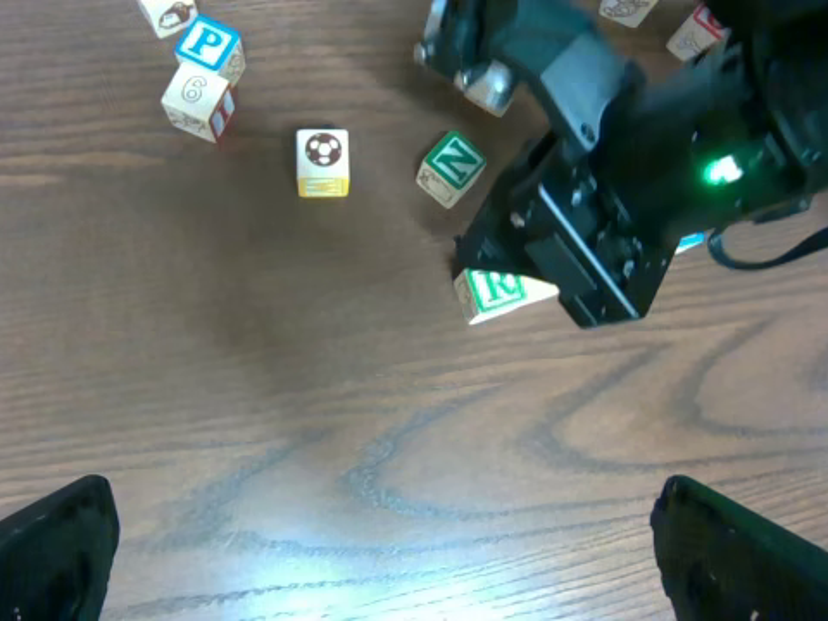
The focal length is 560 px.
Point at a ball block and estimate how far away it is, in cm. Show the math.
Pixel: (197, 100)
Endpoints: (185, 129), (213, 72)
Apparent size = sqrt((213 - 185)^2 + (129 - 72)^2) = 64 px
Actual size: about 3.7 cm
Distance from the camera = focal length * actual size / apparent size = 560 * 3.7 / 64 = 32.4 cm
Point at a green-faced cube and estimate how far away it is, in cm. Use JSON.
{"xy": [492, 294], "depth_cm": 31.9}
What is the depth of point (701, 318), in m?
0.361
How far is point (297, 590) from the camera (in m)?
0.306
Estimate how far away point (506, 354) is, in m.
0.344
